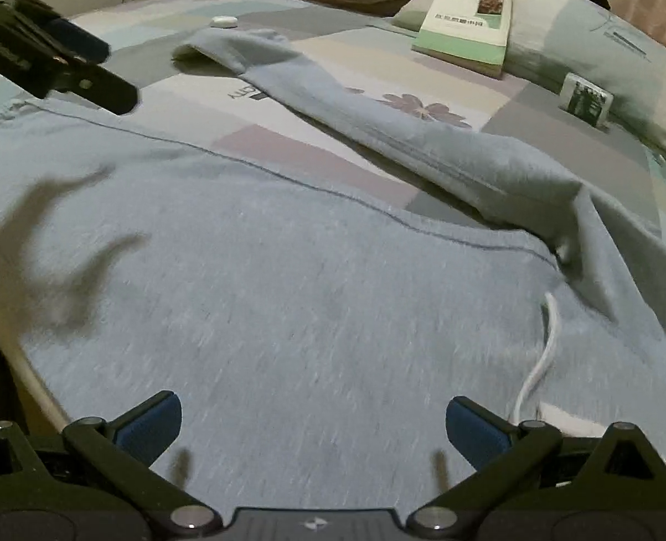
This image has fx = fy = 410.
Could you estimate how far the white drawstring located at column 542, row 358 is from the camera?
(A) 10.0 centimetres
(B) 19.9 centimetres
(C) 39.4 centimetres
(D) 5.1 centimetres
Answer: B
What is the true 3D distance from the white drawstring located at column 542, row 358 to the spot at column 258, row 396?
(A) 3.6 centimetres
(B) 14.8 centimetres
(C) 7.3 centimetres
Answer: B
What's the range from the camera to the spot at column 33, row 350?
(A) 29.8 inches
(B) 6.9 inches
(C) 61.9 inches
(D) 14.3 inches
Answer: B
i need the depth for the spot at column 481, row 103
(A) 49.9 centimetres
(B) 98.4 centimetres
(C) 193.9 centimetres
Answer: A
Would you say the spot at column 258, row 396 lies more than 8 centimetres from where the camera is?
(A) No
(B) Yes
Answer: B
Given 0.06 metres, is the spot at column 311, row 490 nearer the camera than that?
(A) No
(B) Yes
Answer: A
